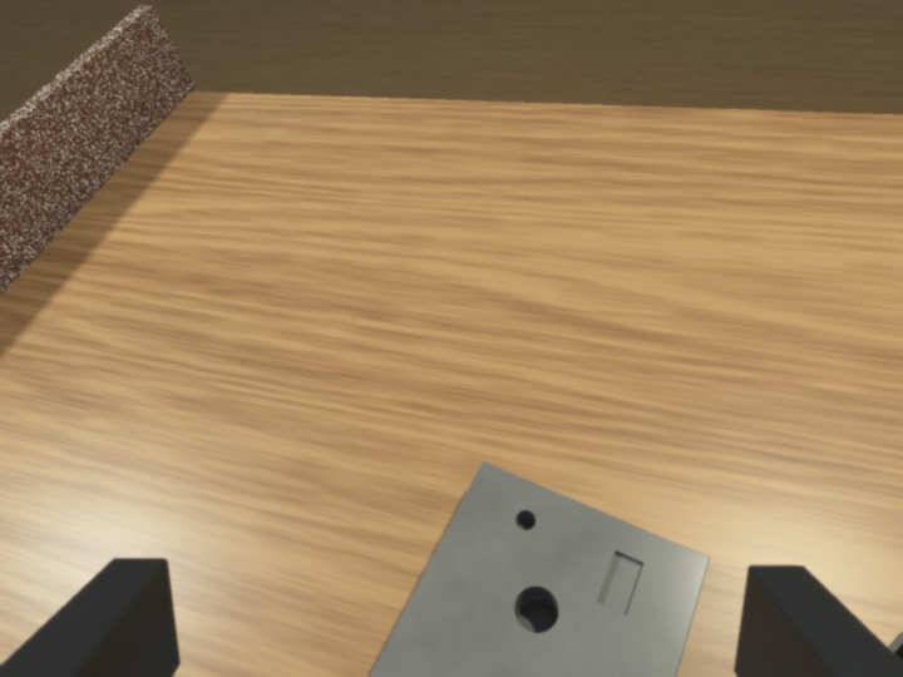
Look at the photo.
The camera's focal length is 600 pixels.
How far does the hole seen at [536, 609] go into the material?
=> 3 centimetres
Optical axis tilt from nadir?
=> 38 degrees
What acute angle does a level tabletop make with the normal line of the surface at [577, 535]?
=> 90 degrees
